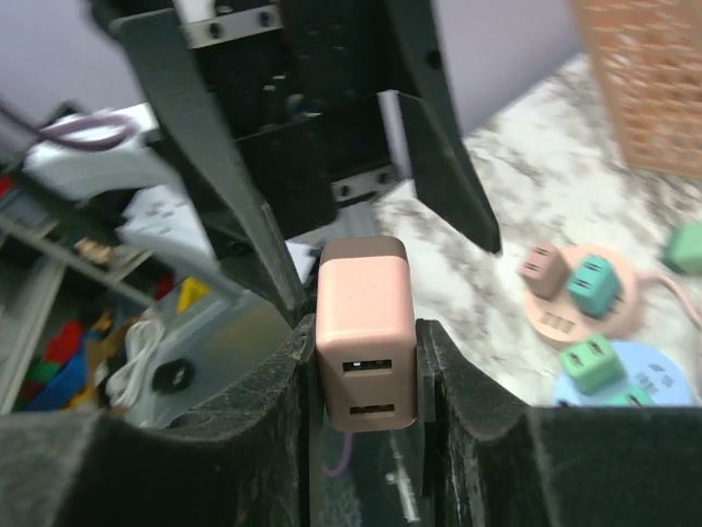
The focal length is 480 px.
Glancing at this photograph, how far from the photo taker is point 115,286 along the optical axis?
2.259 meters

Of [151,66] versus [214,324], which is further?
[214,324]

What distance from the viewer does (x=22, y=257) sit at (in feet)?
7.561

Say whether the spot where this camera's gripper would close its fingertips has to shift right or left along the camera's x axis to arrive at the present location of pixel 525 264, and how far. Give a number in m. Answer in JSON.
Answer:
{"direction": "right", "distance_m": 0.161}

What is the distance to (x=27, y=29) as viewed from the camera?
58.6 cm

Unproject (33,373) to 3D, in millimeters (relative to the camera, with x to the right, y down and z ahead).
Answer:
(-1350, 472, 2153)

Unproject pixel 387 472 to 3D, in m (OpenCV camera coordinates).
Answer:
(0.040, 0.222, 0.500)

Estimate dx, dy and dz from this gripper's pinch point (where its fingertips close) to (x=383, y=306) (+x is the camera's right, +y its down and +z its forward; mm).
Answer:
(1, -8, -27)

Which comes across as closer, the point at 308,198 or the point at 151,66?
the point at 151,66

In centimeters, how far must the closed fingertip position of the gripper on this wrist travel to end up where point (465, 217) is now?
5.6

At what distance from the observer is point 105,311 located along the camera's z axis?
2.481m

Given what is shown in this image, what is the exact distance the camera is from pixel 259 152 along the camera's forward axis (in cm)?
20.7

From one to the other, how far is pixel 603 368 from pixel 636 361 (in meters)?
0.046

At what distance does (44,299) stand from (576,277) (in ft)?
7.647

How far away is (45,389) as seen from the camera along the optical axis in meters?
2.139

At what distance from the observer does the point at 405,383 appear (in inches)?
4.92

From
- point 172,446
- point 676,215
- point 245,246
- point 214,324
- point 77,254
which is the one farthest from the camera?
point 77,254

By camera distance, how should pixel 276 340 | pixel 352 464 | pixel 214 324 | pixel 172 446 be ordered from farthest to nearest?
1. pixel 214 324
2. pixel 276 340
3. pixel 352 464
4. pixel 172 446

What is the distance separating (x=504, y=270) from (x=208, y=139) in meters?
0.445

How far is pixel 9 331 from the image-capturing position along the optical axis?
209.6cm

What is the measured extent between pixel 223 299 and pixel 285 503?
82.4 centimetres

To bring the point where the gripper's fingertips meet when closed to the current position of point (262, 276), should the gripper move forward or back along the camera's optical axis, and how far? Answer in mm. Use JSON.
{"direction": "forward", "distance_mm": 36}

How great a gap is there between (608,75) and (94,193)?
1.633ft

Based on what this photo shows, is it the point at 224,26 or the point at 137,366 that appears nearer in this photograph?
the point at 224,26

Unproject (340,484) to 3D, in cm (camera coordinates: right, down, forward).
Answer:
(-1.1, 24.6, 52.8)

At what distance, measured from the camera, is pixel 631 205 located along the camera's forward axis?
48.6 cm

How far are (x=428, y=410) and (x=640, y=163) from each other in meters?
0.518
